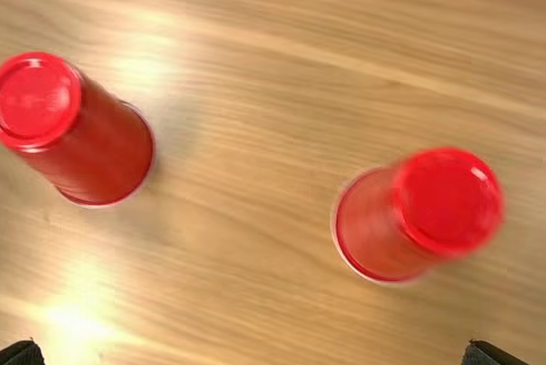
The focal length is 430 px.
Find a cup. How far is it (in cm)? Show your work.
Location: (85, 138)
Edge pixels: (36, 170), (99, 86)
Span in pixels = sqrt((99 - 36)**2 + (170 - 86)**2) = 105 px
Real span ~ 6.9 cm
Distance = focal length * real span / span in pixels = 430 * 6.9 / 105 = 28.3 cm
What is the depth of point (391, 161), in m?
0.362
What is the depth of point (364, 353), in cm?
33.9
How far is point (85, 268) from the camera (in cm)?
35.6
